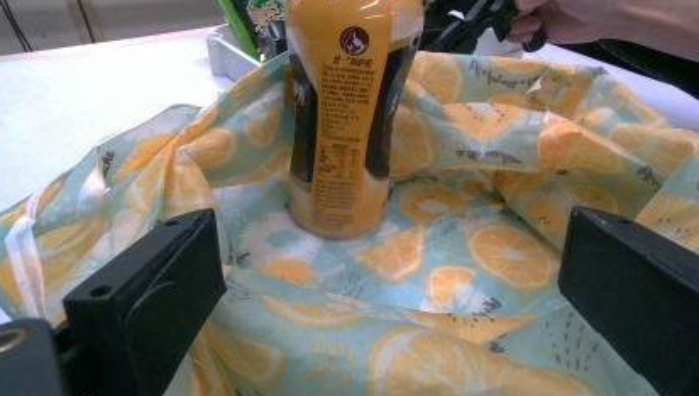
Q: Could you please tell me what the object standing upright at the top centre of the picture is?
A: It is a yellow-orange bottle with dark panels and printed text.
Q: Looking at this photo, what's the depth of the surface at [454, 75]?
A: 21.9 cm.
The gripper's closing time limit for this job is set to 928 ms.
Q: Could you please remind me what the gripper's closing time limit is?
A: 928 ms
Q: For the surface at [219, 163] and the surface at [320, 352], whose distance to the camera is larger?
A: The surface at [219, 163].
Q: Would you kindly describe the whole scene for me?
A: A yellow-orange bottle with dark panels and printed text stands on crumpled, pale blue-green material patterned with orange slices, on a white surface. Black gripper jaws are visible at the left and right edges. Behind the bottle there is a light-coloured tray holding some items, and a hand holding something black is at the upper right.
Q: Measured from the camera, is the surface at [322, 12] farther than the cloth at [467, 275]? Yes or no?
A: No.
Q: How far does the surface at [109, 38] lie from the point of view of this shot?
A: 123.6 cm.
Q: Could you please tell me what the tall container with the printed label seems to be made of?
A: It looks like plastic.
